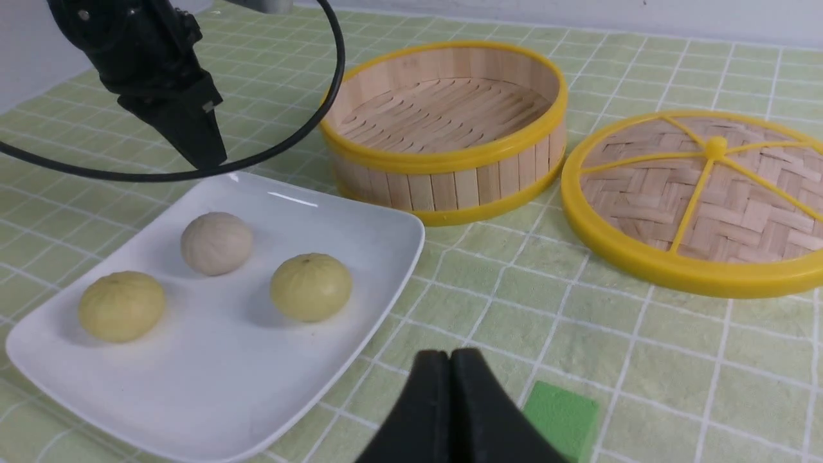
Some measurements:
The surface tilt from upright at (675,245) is 76°.
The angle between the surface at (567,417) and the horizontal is 1°.
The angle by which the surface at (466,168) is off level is 88°.
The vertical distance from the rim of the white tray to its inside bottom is 19 mm.
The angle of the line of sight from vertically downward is 51°.
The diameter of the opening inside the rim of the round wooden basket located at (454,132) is 203 mm.
